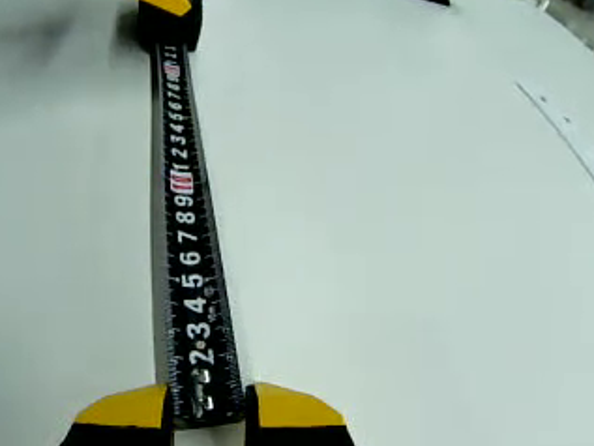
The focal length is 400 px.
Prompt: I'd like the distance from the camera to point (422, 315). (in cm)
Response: 17.4

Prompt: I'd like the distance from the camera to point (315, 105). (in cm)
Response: 24.9

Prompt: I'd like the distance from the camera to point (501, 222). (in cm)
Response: 22.5

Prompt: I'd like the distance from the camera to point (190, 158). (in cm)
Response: 18.3

